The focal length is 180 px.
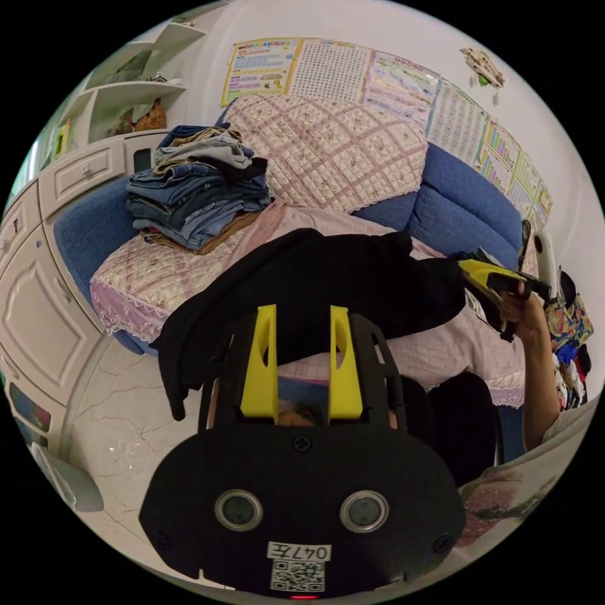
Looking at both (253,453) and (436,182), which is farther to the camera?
(436,182)

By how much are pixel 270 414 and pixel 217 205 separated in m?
0.60

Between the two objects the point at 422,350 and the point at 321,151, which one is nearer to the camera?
the point at 422,350

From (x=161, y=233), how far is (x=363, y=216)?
83.7 centimetres

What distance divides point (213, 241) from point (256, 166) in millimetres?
422

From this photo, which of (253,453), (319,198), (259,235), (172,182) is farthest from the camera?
(319,198)

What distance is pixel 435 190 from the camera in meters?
0.67

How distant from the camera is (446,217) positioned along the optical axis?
688mm

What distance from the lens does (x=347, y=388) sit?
0.228ft

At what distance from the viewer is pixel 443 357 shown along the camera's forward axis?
36.1cm

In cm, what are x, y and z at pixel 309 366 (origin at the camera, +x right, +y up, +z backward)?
(0.6, -10.2, -30.4)

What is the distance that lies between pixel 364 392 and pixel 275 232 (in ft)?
2.01

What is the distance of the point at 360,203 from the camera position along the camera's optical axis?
709mm

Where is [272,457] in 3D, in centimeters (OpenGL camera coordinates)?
(-1.0, -4.6, -4.3)

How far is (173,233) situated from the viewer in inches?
15.87

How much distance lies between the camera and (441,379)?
345 millimetres

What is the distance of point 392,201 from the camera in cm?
69.8

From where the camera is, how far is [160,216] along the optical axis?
1.167ft

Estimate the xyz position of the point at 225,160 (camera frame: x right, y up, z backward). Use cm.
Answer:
(-24.0, 44.0, -38.6)

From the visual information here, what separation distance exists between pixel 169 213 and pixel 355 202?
72.9 centimetres

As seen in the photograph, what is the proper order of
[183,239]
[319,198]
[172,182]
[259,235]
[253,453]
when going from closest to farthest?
1. [253,453]
2. [172,182]
3. [183,239]
4. [259,235]
5. [319,198]

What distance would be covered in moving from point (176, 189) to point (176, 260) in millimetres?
199
